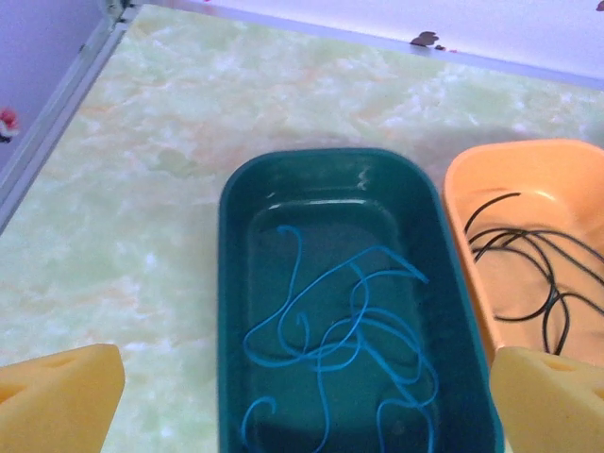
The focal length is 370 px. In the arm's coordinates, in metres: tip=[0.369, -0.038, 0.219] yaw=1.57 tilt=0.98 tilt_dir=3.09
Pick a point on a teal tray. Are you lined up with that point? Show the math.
Teal tray: pixel (231, 283)
Going straight down, the gripper lands at: (286, 388)
Gap right in the image ≈ -0.041 m
Gap up in the image ≈ 0.064 m
Image right, in the arm's axes = (cos(yaw), sin(yaw)) = (cos(1.57), sin(1.57)) = (0.001, 1.000)
Image up, in the arm's axes = (-sin(yaw), cos(yaw)) = (-1.000, 0.001)
Move = gap right × image right + gap up × image up = -0.041 × (0.001, 1.000) + 0.064 × (-1.000, 0.001) = (-0.064, -0.041) m
Target = tip + move = (0.369, -0.038) + (-0.064, -0.041) = (0.305, -0.079) m
Distance to move = √((-0.064)² + (-0.041)²) = 0.076 m
Lined up (within 0.02 m)? 0.076 ≥ 0.02, so no
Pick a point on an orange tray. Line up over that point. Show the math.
Orange tray: pixel (472, 188)
Going straight down, the gripper lands at: (286, 388)
Gap right in the image ≈ 0.168 m
Gap up in the image ≈ 0.174 m
Image right, in the arm's axes = (cos(yaw), sin(yaw)) = (cos(1.57), sin(1.57)) = (0.001, 1.000)
Image up, in the arm's axes = (-sin(yaw), cos(yaw)) = (-1.000, 0.001)
Move = gap right × image right + gap up × image up = 0.168 × (0.001, 1.000) + 0.174 × (-1.000, 0.001) = (-0.174, 0.168) m
Target = tip + move = (0.369, -0.038) + (-0.174, 0.168) = (0.195, 0.130) m
Distance to move = √((-0.174)² + 0.168²) = 0.242 m
Lined up already (within 0.02 m)? 0.242 ≥ 0.02, so no
